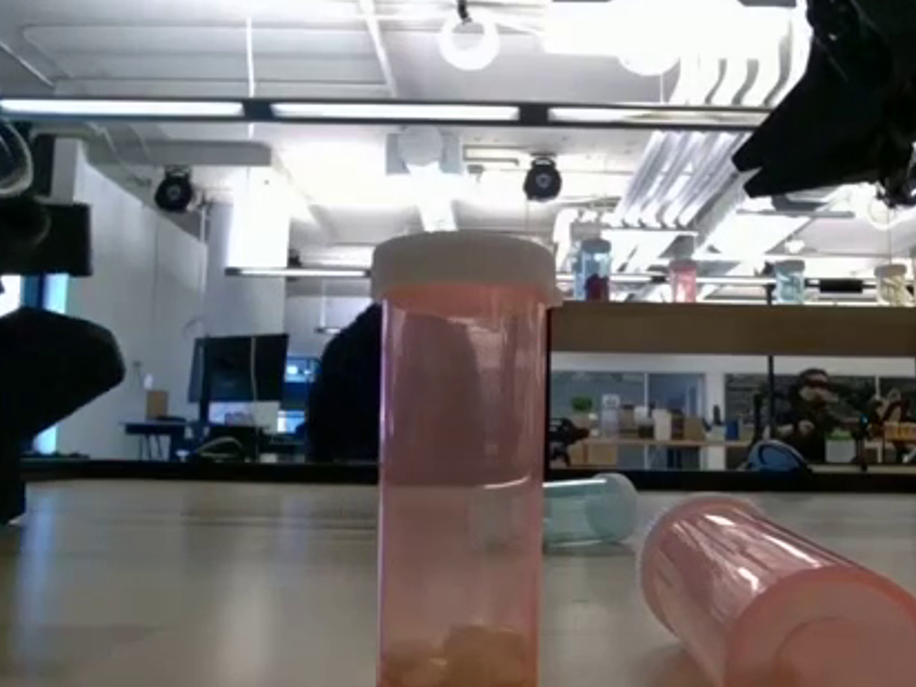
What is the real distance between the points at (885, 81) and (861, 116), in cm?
3.1
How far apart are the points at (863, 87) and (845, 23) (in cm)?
9.7
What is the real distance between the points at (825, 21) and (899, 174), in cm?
10.8
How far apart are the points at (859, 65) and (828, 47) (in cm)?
1.9
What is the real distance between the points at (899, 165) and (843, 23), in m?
0.09
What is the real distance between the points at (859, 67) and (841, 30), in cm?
9.7
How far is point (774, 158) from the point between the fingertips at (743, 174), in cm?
3.2
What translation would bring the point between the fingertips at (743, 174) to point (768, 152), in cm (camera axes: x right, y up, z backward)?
0.3, 0.3, 3.4
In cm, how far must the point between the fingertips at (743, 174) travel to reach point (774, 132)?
3.9
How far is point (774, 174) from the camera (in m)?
0.46
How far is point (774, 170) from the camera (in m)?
0.46
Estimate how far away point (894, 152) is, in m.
0.48
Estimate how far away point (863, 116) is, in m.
0.38
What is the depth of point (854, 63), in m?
0.38
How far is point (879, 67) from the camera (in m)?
0.37
